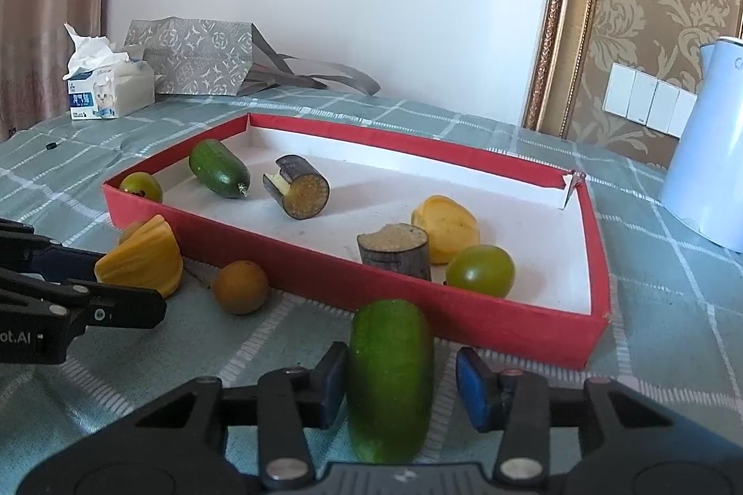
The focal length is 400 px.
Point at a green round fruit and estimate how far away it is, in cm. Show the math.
Pixel: (480, 267)
Opposite edges: (451, 261), (515, 276)
Apparent size = sqrt((515 - 451)^2 + (276 - 261)^2) = 66 px
Real size ≈ 3.3 cm
Distance from the camera = focal length * real size / apparent size = 400 * 3.3 / 66 = 20.0 cm
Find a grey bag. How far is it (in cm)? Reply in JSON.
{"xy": [194, 57], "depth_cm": 51.4}
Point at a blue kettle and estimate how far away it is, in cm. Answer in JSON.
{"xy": [724, 182], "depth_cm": 32.5}
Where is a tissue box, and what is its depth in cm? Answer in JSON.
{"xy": [113, 90], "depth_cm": 42.2}
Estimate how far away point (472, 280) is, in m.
0.192
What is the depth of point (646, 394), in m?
0.168
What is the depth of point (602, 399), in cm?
7.5
